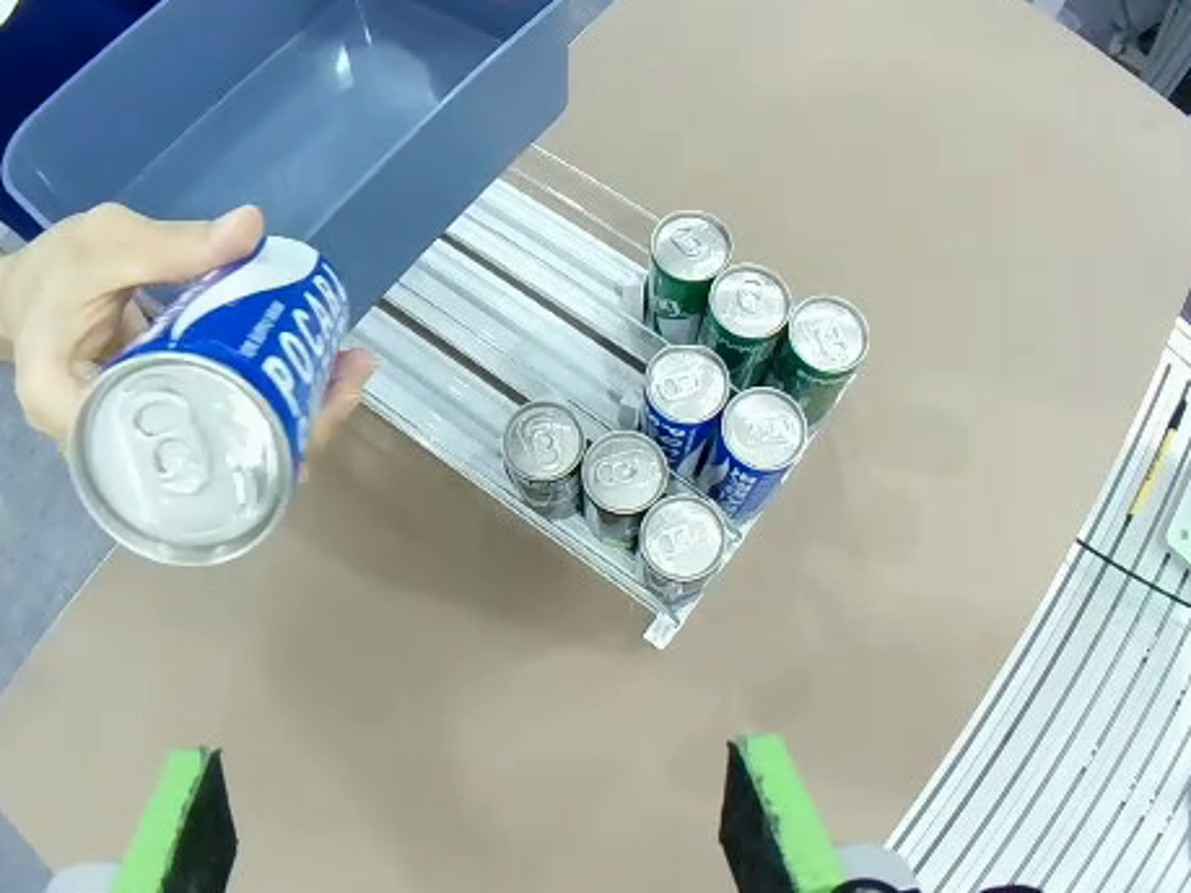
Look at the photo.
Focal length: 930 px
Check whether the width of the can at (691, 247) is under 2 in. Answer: yes
